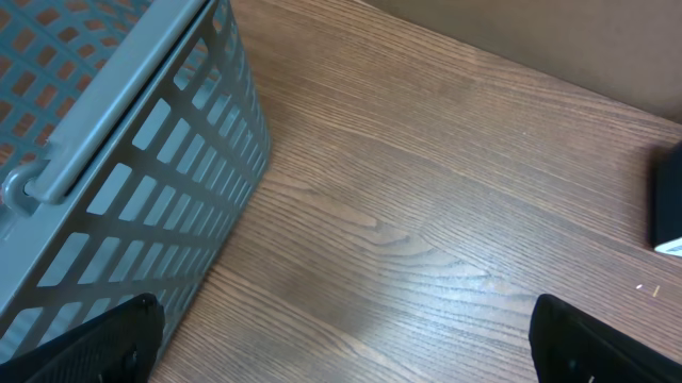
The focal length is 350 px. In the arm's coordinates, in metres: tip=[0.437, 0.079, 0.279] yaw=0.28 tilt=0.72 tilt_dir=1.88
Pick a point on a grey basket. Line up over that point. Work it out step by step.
Grey basket: at (126, 190)
Going straight down, the gripper lands at: (347, 294)
Offset right in the picture ~ -0.104 m
Offset up in the picture ~ 0.051 m
Picture right, in the arm's axes = (cos(yaw), sin(yaw)) = (cos(0.28), sin(0.28)) = (0.961, 0.276)
Picture up, in the arm's axes = (-sin(yaw), cos(yaw)) = (-0.276, 0.961)
Move = offset right * picture right + offset up * picture up = -0.104 * (0.961, 0.276) + 0.051 * (-0.276, 0.961) = (-0.114, 0.020) m
Target = tip + move = (0.437, 0.079) + (-0.114, 0.020) = (0.323, 0.099) m
Length of the move = sqrt((-0.114)**2 + 0.020**2) = 0.116 m
Lined up before the move (within 0.02 m)? 0.116 >= 0.02, so no
